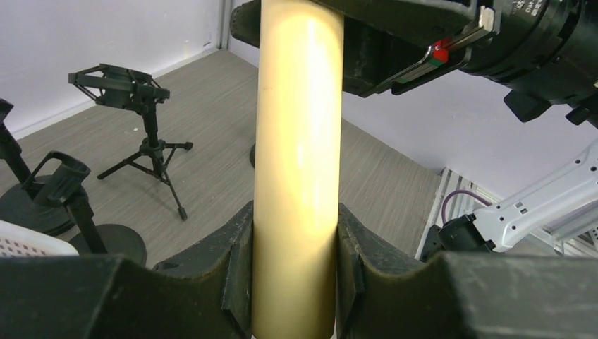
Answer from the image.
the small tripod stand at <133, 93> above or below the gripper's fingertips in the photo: Above.
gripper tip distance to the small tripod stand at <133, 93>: 0.253m.
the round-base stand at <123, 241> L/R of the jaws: Left.
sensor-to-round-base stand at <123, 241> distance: 0.450m.
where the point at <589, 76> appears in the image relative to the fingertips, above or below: Above.
